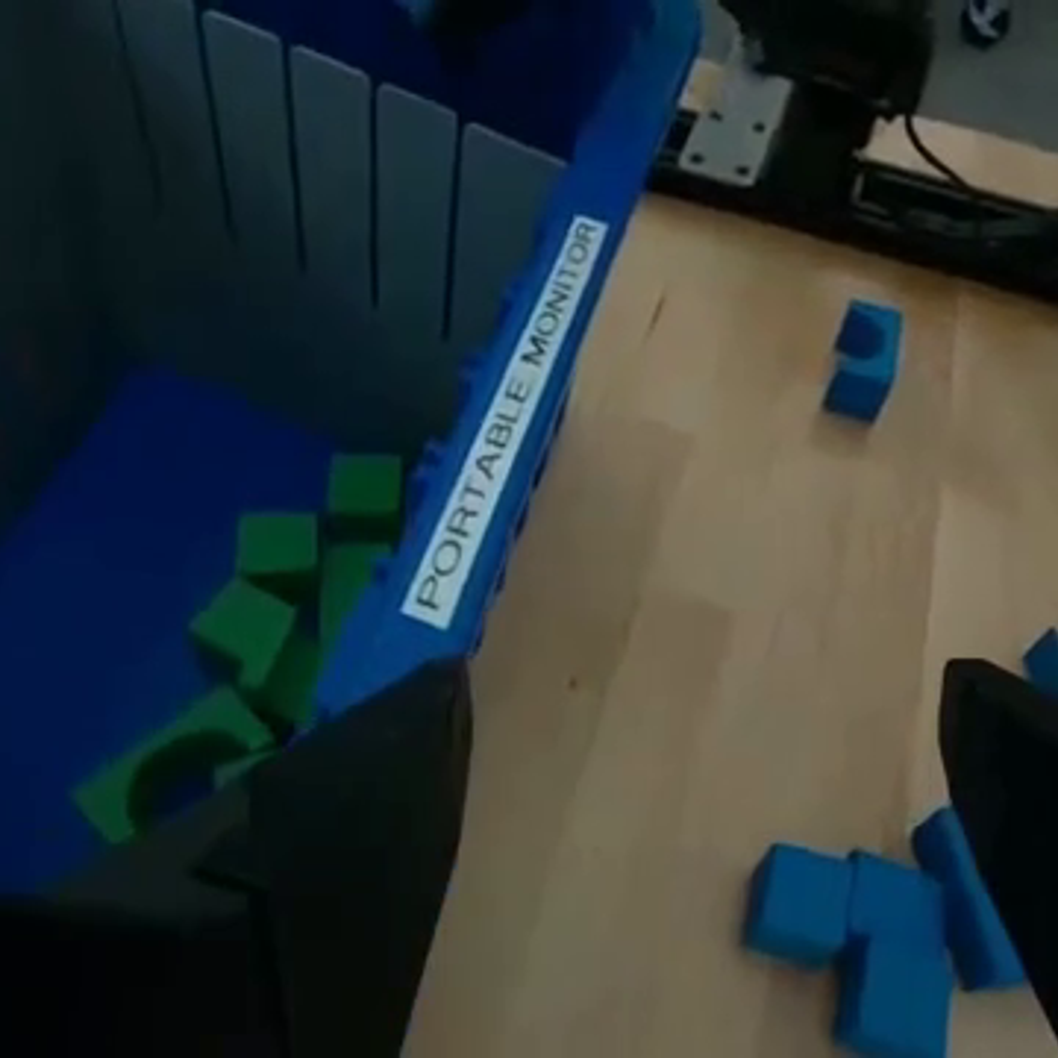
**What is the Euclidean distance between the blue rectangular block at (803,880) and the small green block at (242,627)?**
0.225 m.

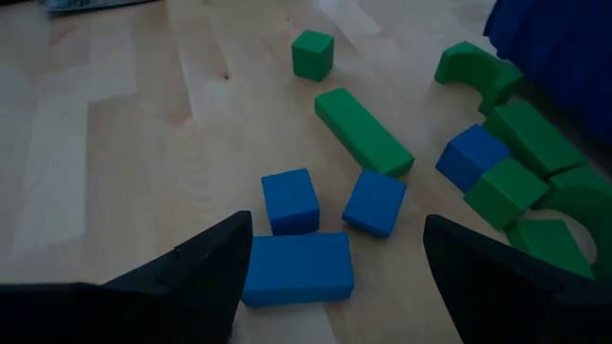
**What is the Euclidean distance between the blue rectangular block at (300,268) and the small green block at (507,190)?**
0.132 m.

